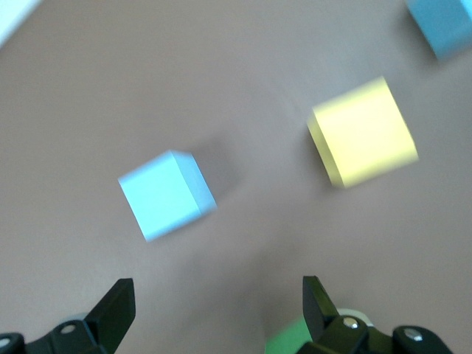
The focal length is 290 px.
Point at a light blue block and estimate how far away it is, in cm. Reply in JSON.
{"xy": [166, 191], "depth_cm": 25.9}
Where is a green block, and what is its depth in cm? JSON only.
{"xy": [287, 342], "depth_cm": 29.3}
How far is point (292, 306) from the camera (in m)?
0.30
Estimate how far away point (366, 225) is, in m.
0.29
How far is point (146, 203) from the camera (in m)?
0.26
